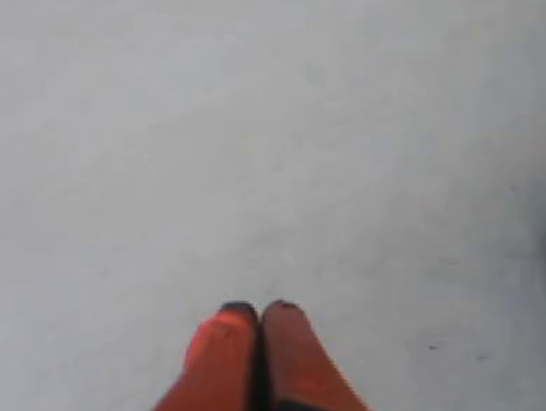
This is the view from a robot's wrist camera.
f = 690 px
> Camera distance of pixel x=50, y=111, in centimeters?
approximately 28.1 centimeters
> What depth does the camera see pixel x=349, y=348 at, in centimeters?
approximately 27.5 centimeters
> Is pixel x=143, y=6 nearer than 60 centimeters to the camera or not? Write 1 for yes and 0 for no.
1
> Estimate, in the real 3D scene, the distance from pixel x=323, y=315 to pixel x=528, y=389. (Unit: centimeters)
approximately 8.3 centimeters
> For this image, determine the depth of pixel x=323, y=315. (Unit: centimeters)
approximately 27.6 centimeters
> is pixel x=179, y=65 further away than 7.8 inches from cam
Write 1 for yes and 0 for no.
1
